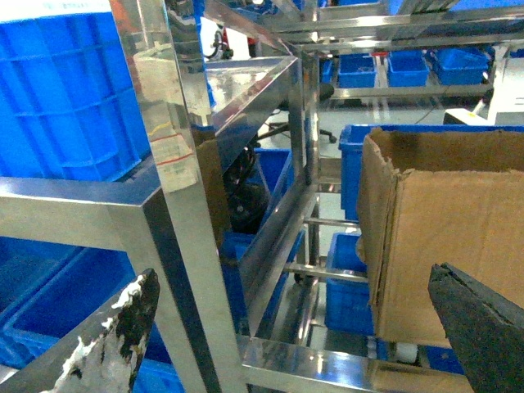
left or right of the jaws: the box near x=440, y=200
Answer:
Right
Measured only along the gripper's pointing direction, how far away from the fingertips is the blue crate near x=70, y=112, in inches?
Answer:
9.3 inches
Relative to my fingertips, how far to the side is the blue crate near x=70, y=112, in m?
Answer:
0.197 meters to the left
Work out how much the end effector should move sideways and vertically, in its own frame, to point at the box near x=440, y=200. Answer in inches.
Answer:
5.7 inches to the right and 3.1 inches down
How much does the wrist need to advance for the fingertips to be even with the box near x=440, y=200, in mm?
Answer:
183 millimeters
